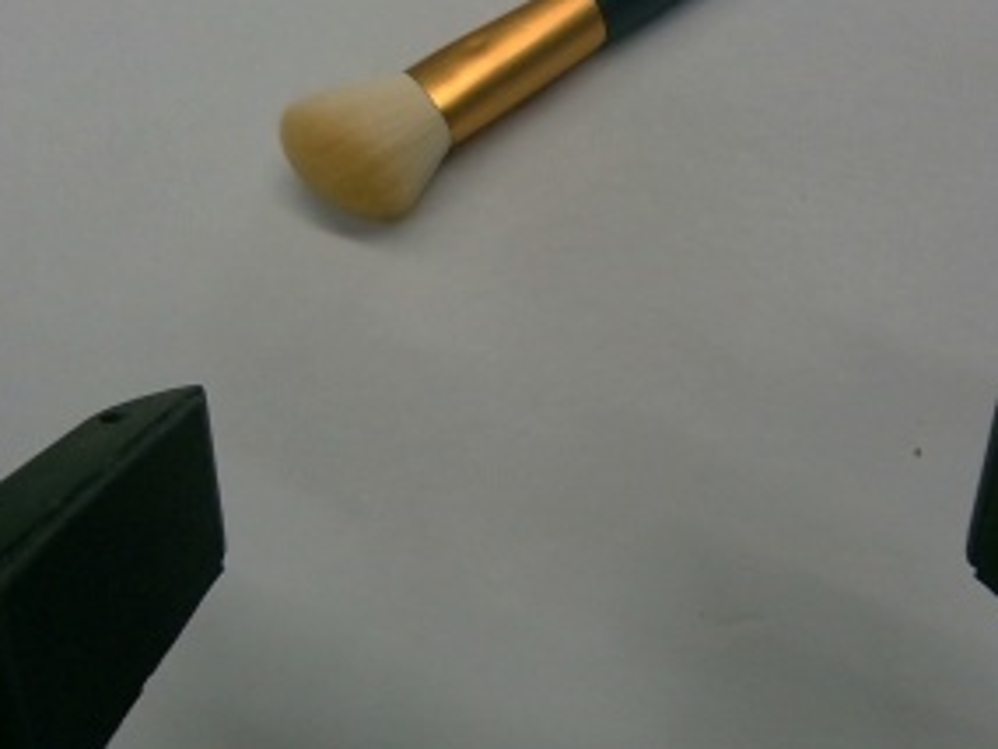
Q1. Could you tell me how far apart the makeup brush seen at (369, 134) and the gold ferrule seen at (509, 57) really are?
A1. approximately 38 millimeters

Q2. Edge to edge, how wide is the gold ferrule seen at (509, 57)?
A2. approximately 18 millimeters

